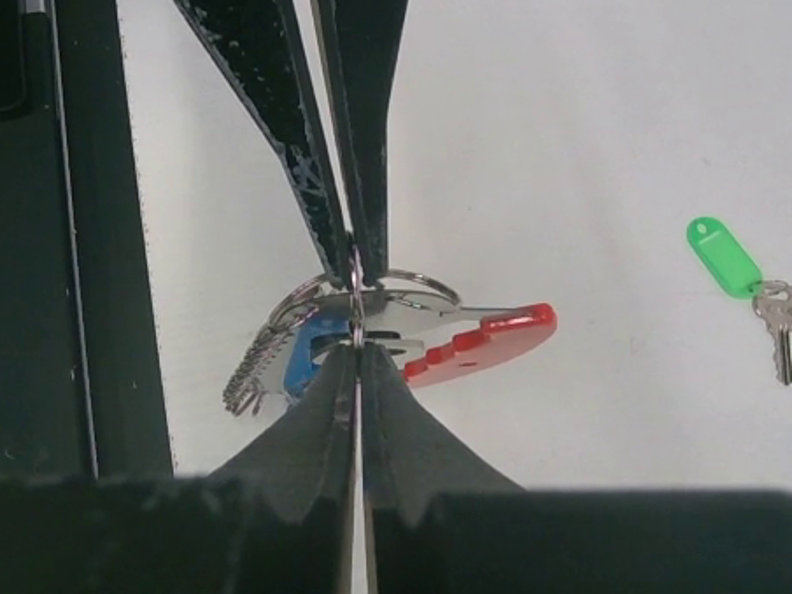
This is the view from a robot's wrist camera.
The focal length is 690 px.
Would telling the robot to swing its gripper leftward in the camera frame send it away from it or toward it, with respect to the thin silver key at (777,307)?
away from it
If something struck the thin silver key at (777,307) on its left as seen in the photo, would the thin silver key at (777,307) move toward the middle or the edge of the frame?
the edge
